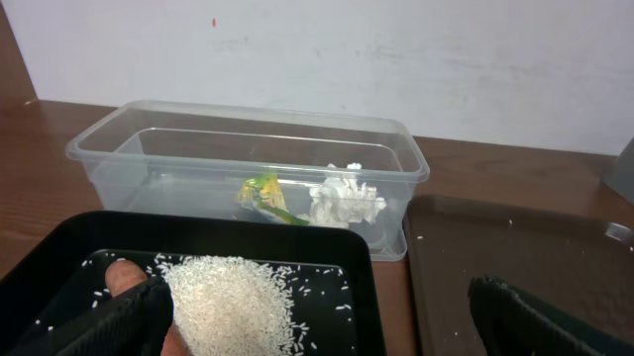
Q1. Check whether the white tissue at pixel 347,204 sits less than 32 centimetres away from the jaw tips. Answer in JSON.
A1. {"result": true}

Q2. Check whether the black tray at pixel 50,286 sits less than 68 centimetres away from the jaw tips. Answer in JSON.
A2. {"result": true}

